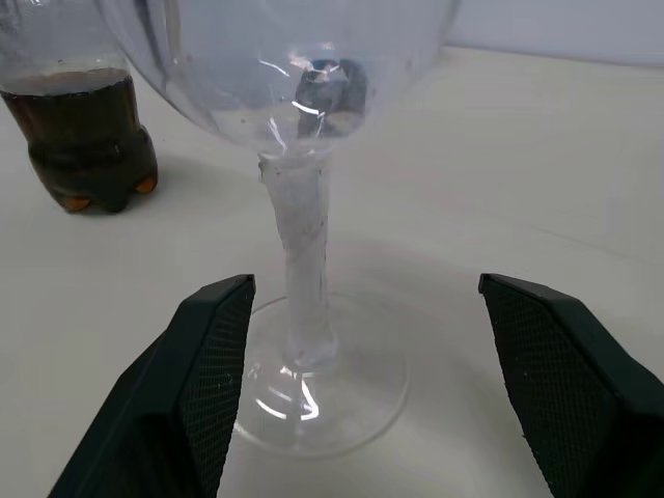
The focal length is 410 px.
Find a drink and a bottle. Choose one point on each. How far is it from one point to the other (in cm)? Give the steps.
Drink: pixel (90, 149), depth ≈ 20.2 cm
Bottle: pixel (67, 92), depth ≈ 18.4 cm
Difference across the image ≈ 2.1 cm
Depth difference = 20.2 − 18.4 = 1.8 cm
Total distance = √(difference across the image² + depth difference²) = √(2.1² + 1.8²) = 2.8 cm
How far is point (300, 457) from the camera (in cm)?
11.7
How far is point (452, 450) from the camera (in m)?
0.11
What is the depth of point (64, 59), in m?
0.18
